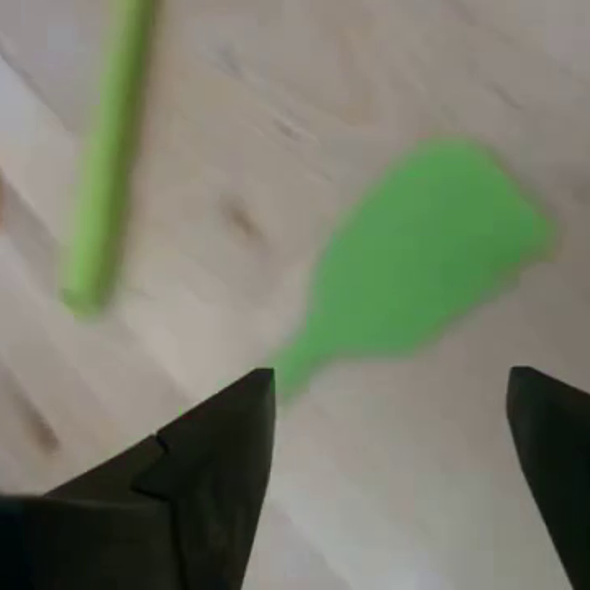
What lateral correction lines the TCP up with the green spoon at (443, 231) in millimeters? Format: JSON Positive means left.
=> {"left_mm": -15}
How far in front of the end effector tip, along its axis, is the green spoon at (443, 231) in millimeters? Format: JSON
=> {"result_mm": 32}
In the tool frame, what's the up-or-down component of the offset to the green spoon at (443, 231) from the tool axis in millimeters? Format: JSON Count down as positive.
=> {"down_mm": -25}
